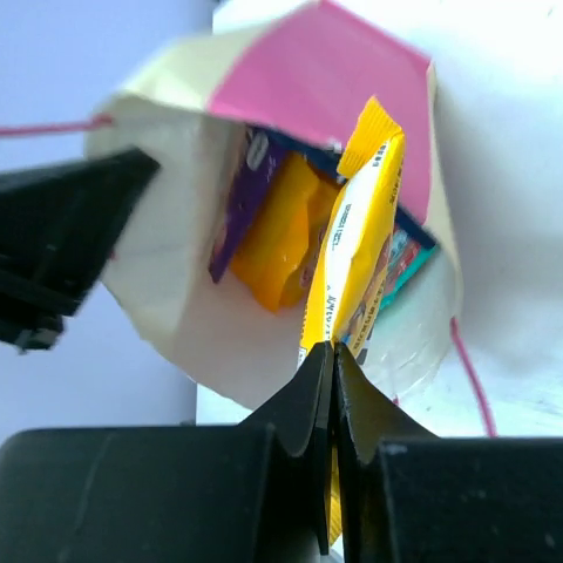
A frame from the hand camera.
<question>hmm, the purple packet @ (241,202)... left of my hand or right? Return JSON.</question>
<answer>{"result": "left"}</answer>
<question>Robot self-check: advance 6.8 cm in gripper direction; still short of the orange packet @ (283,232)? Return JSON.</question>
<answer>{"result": true}</answer>
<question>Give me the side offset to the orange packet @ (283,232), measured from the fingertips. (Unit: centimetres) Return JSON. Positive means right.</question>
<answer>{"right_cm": -3.6}</answer>
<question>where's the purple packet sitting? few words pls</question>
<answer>inside the paper bag</answer>
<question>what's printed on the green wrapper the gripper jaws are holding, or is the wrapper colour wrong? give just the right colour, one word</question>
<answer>yellow</answer>
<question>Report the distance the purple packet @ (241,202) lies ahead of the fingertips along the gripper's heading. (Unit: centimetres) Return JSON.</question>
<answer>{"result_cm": 16.9}</answer>
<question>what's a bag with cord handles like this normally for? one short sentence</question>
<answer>It's for carrying things like shopping or gifts.</answer>
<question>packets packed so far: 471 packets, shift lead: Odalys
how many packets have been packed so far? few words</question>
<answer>471 packets</answer>
